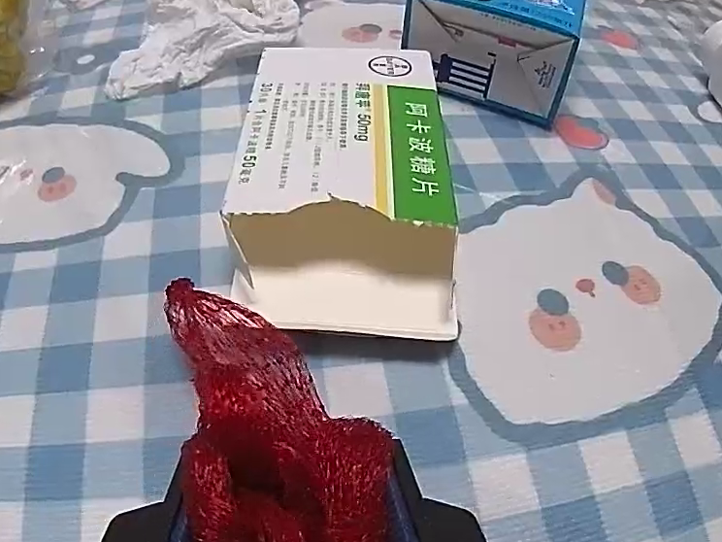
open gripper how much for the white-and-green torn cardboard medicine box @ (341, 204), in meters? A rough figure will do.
roughly 0.06 m
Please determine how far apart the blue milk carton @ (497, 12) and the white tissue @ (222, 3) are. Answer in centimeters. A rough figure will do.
roughly 12 cm
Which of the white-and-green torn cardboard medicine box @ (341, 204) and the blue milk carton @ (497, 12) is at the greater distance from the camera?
the blue milk carton
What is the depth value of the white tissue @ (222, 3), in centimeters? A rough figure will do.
roughly 23 cm
